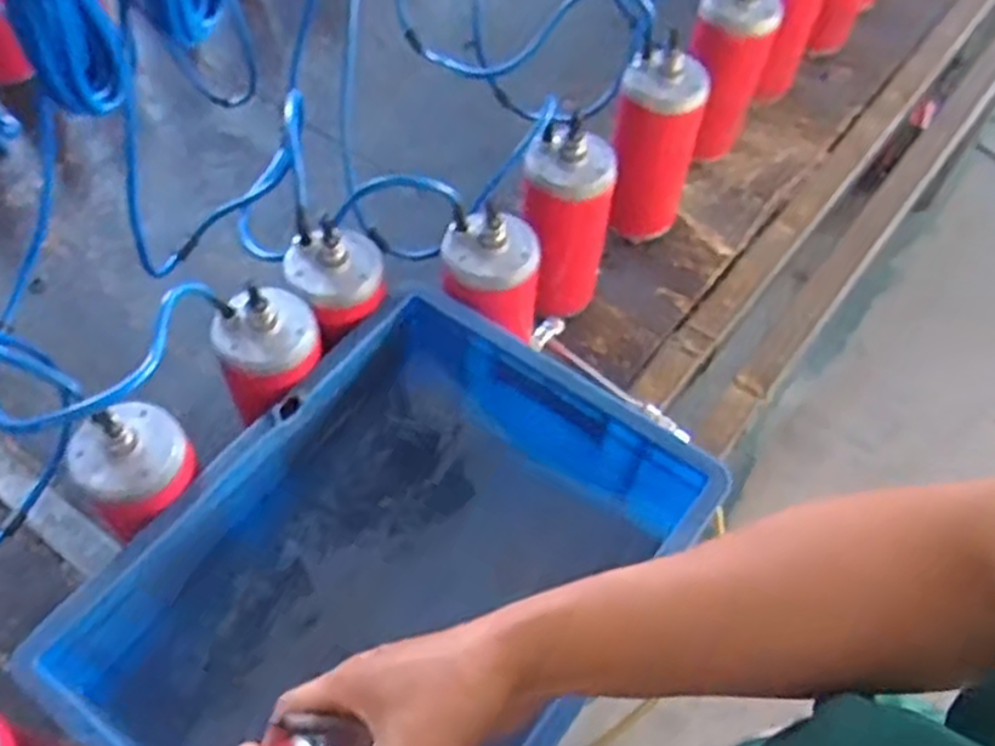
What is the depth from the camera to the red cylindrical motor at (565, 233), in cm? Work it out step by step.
Edges: (576, 123), (550, 318)
True span parallel to the image plane ≈ 17.9 cm
Span in the image = sqrt((576 - 550)^2 + (318 - 123)^2) = 197 px
Focal length ≈ 870 px
Depth = focal length * true span / span in the image = 870 * 17.9 / 197 = 79.1 cm
